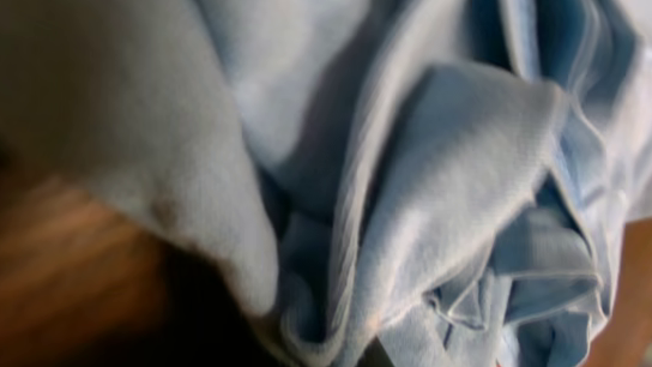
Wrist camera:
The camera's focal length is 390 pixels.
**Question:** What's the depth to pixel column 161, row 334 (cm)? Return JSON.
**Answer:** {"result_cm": 7.9}

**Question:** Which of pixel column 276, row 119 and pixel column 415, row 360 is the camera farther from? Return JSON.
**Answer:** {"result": "pixel column 415, row 360"}

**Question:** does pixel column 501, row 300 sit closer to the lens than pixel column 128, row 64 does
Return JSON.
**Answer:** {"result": false}

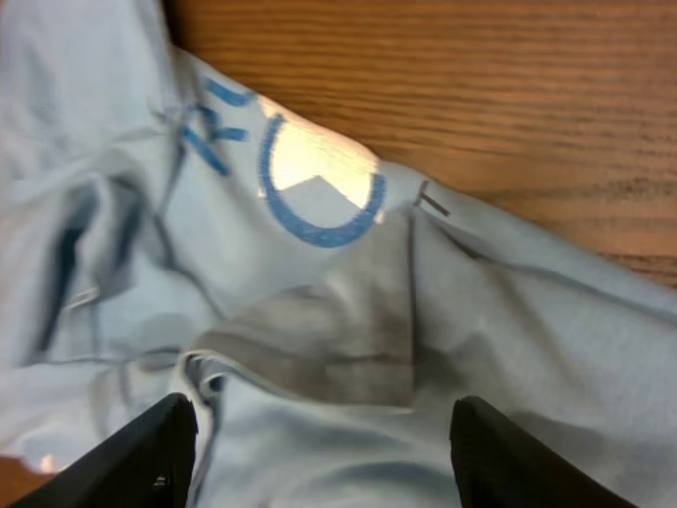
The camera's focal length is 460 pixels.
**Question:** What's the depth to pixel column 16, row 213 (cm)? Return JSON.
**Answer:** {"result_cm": 20.2}

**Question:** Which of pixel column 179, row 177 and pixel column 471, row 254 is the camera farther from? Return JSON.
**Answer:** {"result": "pixel column 179, row 177"}

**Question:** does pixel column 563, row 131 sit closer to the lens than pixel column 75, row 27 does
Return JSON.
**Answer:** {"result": true}

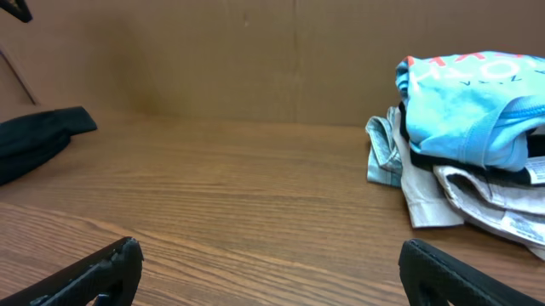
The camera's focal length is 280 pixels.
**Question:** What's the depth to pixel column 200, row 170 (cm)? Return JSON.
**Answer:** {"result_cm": 48.8}

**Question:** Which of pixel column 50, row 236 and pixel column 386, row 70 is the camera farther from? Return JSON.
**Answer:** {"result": "pixel column 386, row 70"}

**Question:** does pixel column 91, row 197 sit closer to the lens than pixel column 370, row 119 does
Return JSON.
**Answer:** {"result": true}

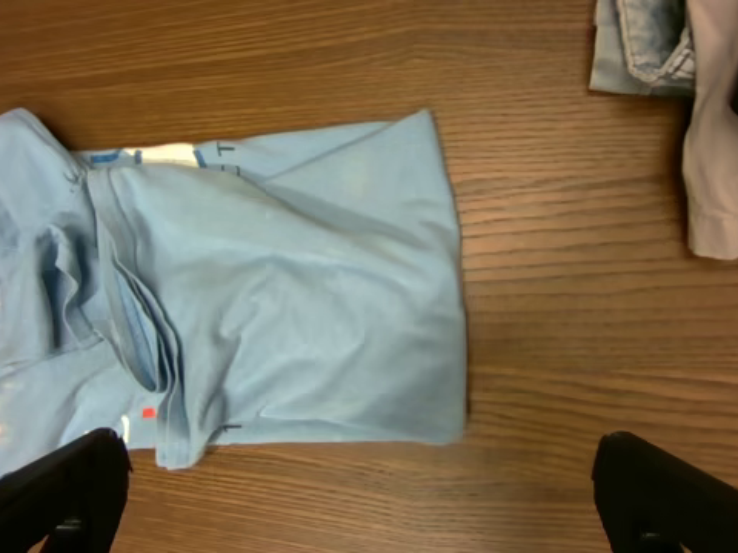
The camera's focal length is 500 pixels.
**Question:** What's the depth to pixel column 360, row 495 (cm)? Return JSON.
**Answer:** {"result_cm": 33.6}

